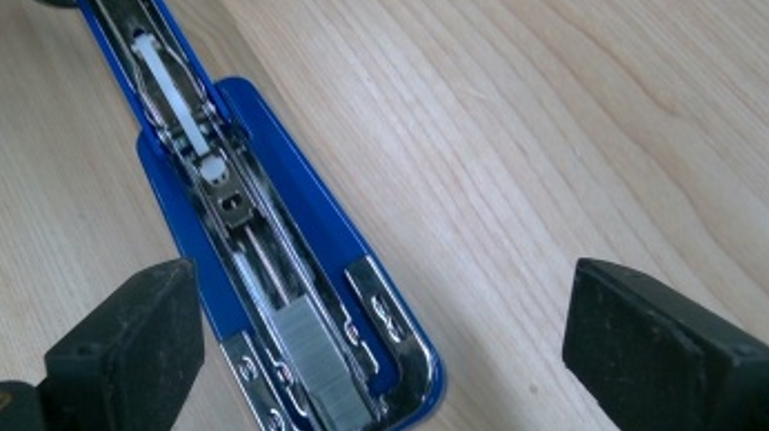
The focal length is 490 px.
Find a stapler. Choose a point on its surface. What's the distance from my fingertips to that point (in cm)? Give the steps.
Where the fingertips would meet: pixel (384, 290), depth ≈ 11.2 cm
Stapler: pixel (327, 352), depth ≈ 14.1 cm
Ahead = object depth − fingertip depth = 14.1 − 11.2 = 2.9 cm
Right of the fingertips ≈ -1.4 cm
Down from the fingertips ≈ 2.0 cm
Distance = √(ahead² + right² + down²) = √(2.9² + (-1.4)² + 2.0²) = 3.8 cm
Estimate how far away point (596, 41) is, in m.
0.169
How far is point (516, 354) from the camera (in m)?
0.149
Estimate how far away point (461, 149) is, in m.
0.167
